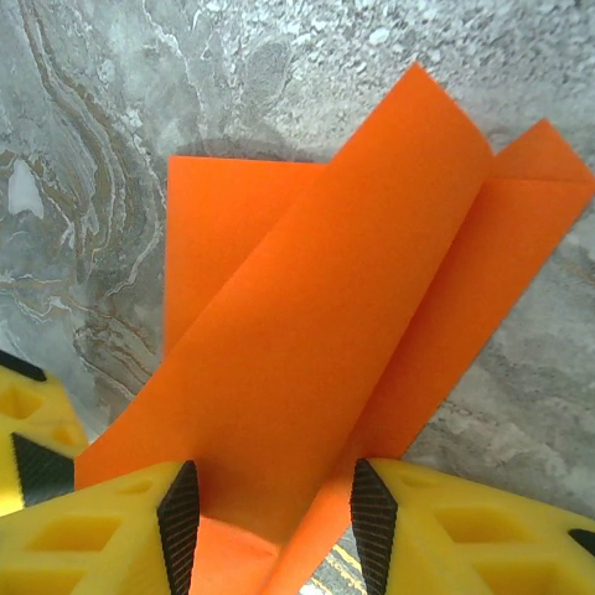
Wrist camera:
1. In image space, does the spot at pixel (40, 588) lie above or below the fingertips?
below
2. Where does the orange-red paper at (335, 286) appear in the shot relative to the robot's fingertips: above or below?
above
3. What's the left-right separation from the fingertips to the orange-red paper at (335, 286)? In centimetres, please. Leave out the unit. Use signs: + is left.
-0.9
